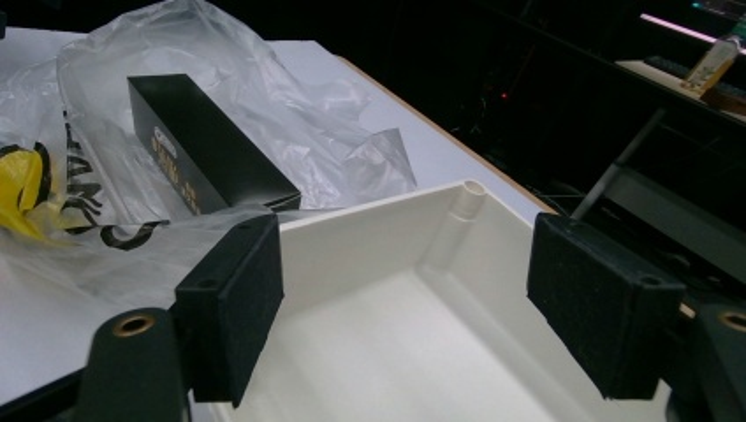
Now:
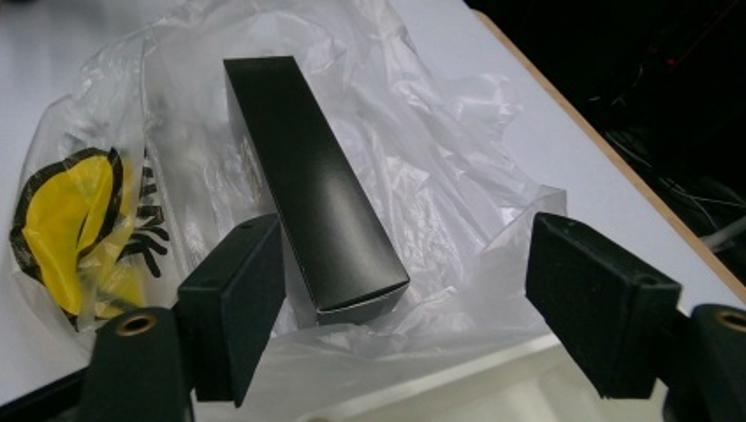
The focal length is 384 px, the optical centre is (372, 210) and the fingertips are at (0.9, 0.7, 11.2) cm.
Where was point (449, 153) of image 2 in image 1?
[322, 131]
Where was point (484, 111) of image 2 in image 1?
[345, 105]
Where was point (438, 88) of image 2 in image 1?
[307, 92]
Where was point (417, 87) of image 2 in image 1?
[291, 94]
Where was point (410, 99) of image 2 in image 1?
[287, 102]
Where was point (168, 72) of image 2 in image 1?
[81, 86]
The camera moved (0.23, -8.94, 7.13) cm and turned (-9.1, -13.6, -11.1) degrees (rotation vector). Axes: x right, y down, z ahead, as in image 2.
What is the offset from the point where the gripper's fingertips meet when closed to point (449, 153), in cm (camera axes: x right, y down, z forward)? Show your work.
In image 1: (322, 131)
Lens distortion: small
Corrected for the turn = (322, 131) rotated by (9.1, 13.6, 11.1) degrees = (436, 65)
Shift in y = 65 − 153 = -88 px
Pixels from centre = 65 − 210 = -145 px
Depth = (focal length × move down − pixels from centre × move ahead) / shift = (384 × (-8.94) − (-145) × 7.13) / (-88) = (-3432.96 − (-1033.85)) / (-88) = -2399.11 / (-88) = 27.3 cm
Right of the camera = (x − centre x) × depth / focal length = (449 − 372) × 27.3 / 384 = 5.5 cm
Down from the camera = (y − centre y) × depth / focal length = (153 − 210) × 27.3 / 384 = -4.1 cm
Offset = (right, down, depth) − fingertips = (5.5, -4.1, 27.3) − (0.9, 0.7, 11.2) = (4.6, -4.8, 16.1) cm
Is that point where the fingertips would close? no
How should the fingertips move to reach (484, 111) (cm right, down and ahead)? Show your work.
In image 1: (345, 105)
Lens distortion: small
Corrected for the turn = (345, 105) rotated by (9.1, 13.6, 11.1) degrees = (466, 39)
Shift in y = 39 − 111 = -72 px
Pixels from centre = 39 − 210 = -171 px
Depth = (focal length × move down − pixels from centre × move ahead) / shift = (384 × (-8.94) − (-171) × 7.13) / (-72) = (-3432.96 − (-1219.23)) / (-72) = -2213.73 / (-72) = 30.7 cm
Right of the camera = (x − centre x) × depth / focal length = (484 − 372) × 30.7 / 384 = 9.0 cm
Down from the camera = (y − centre y) × depth / focal length = (111 − 210) × 30.7 / 384 = -7.9 cm
Offset = (right, down, depth) − fingertips = (9.0, -7.9, 30.7) − (0.9, 0.7, 11.2) = (8.1, -8.6, 19.5) cm
Is that point where the fingertips would close? no
